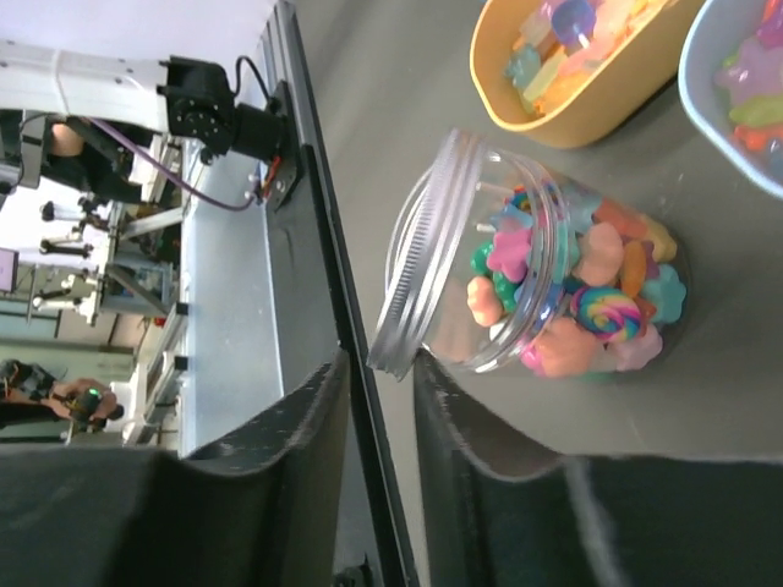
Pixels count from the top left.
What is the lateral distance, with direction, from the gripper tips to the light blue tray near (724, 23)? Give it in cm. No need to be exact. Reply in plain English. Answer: Roughly 12 cm to the right for the light blue tray.
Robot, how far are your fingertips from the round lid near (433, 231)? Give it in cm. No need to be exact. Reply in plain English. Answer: 4 cm, roughly.
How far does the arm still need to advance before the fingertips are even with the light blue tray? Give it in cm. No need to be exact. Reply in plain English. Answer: 10 cm.
